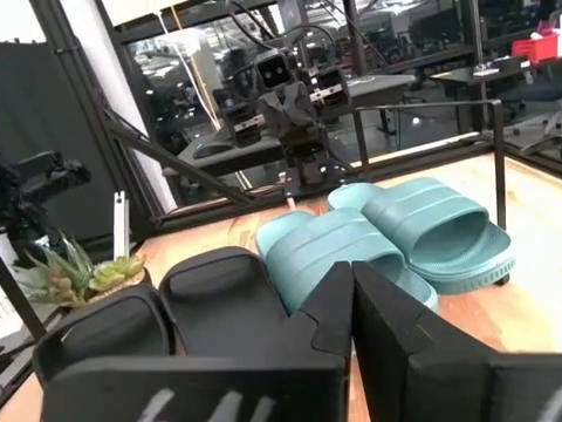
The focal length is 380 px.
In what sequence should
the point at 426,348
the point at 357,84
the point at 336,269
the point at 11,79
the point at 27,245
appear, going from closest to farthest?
the point at 426,348 < the point at 336,269 < the point at 27,245 < the point at 357,84 < the point at 11,79

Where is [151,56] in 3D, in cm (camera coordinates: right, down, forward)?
(-125.2, -150.8, 383.2)

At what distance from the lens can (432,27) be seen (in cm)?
373.2

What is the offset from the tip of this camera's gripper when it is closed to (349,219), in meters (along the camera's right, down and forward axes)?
(0.041, -0.011, 0.226)

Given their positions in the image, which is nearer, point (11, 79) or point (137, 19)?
point (11, 79)

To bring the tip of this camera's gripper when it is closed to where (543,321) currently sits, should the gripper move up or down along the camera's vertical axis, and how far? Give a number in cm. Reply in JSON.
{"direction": "down", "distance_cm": 7.5}

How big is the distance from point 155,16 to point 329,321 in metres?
4.258

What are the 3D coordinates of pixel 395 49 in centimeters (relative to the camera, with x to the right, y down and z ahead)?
(119.7, -167.9, 383.9)

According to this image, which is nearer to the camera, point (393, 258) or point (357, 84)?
point (393, 258)

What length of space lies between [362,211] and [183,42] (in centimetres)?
391.2

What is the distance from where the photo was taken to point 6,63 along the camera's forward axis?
10.060 feet

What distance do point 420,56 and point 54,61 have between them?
3.895 meters

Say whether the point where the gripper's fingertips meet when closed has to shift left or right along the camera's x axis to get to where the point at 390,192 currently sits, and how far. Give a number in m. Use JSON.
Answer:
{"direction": "right", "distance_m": 0.087}

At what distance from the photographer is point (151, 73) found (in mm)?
3885

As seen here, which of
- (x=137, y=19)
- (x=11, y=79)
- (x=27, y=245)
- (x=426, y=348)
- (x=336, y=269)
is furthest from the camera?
(x=137, y=19)

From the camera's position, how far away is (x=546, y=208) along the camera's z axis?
1.530 feet

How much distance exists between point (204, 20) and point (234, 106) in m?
3.569

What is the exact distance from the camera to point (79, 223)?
8.762 ft

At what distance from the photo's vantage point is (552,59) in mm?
2186

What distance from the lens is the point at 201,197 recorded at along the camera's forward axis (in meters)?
0.914

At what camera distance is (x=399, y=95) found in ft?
3.698

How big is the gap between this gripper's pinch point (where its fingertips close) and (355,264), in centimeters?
1.0

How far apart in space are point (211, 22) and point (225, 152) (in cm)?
304.2

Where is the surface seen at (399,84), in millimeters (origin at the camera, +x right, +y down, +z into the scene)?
(360, -379, 1109)

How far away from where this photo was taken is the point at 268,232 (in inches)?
17.76

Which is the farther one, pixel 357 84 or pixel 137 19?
pixel 137 19

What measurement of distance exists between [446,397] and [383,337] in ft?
0.083
